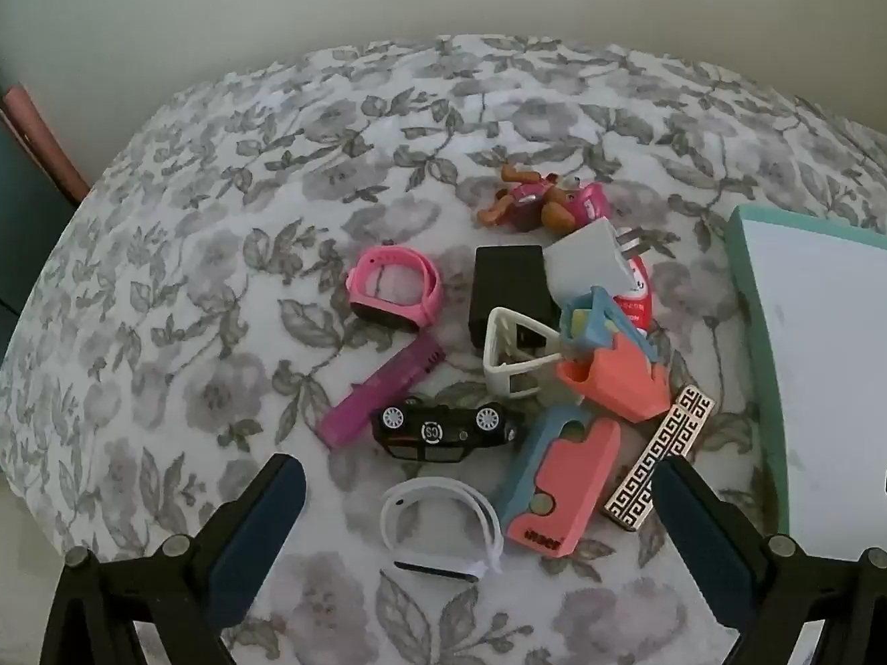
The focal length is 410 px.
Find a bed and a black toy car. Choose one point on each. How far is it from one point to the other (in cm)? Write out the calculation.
Bed: pixel (209, 296), depth ≈ 26.7 cm
Black toy car: pixel (445, 427), depth ≈ 17.9 cm
Difference in the image plane ≈ 20.4 cm
Depth difference = 26.7 - 17.9 = 8.8 cm
Distance = √(difference in the image plane² + depth difference²) = √(20.4² + 8.8²) = 22.2 cm
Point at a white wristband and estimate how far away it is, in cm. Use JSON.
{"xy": [441, 523], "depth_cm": 18.7}
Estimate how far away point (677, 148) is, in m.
0.278
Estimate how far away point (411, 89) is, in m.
0.354
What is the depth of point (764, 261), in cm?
22.5
